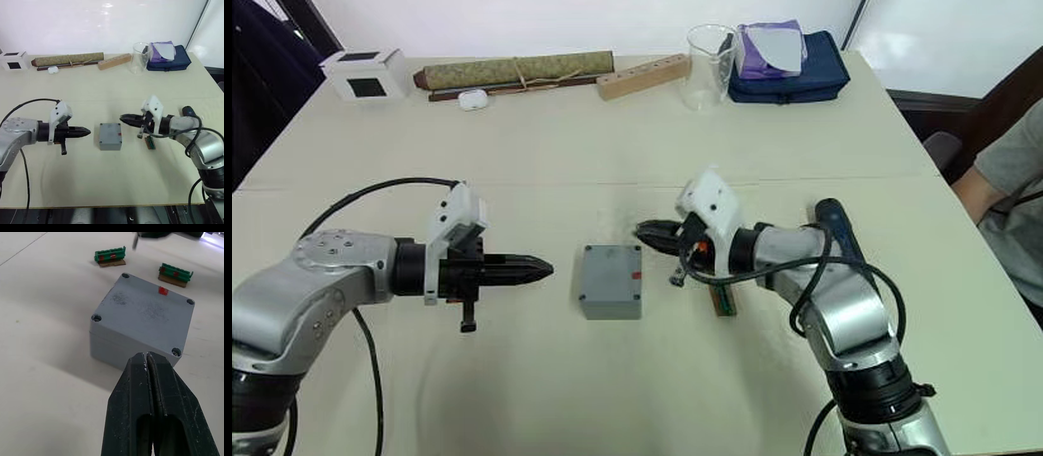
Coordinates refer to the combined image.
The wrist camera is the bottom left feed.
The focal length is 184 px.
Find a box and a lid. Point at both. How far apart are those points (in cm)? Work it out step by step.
Box: at (118, 351), depth ≈ 14.9 cm
Lid: at (144, 312), depth ≈ 14.7 cm
Gap in the image plane ≈ 3.8 cm
Depth gap = 14.9 − 14.7 = 0.2 cm
Total distance = √(gap in the image plane² + depth gap²) = √(3.8² + 0.2²) = 3.8 cm
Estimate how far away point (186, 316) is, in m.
0.15
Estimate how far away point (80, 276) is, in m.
0.23
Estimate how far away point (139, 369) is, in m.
0.07
